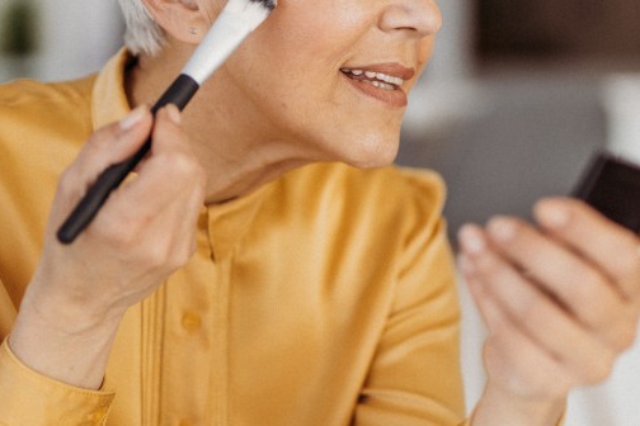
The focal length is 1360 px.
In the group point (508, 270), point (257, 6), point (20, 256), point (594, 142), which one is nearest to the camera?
point (508, 270)

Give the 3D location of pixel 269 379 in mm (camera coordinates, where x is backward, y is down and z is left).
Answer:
(-1084, 132, 39)

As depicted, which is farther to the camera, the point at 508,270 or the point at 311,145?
the point at 311,145

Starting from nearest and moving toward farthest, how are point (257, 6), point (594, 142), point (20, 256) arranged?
point (257, 6) < point (20, 256) < point (594, 142)

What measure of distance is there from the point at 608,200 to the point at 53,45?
3.46 m

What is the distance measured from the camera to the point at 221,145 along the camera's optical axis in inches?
41.8

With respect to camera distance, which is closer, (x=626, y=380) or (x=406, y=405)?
(x=406, y=405)

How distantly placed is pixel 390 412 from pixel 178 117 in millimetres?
432

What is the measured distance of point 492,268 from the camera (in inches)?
26.9

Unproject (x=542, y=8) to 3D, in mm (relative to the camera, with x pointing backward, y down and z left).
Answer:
(-5710, -873, -946)

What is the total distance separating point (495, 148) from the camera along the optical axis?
8.15 feet

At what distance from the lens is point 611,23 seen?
18.4 ft

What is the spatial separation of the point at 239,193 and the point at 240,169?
3 centimetres

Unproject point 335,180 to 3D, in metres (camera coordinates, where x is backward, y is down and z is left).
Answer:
(-1.15, -0.03, -0.01)

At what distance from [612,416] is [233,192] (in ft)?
5.86

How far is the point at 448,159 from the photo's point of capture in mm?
2682

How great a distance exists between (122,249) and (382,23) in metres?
0.30

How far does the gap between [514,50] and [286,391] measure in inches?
189

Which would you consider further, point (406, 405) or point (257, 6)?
point (406, 405)

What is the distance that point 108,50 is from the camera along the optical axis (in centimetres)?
472

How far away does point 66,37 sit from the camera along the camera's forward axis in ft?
13.3

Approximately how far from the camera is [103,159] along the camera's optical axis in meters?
0.73

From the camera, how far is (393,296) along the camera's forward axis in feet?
3.71
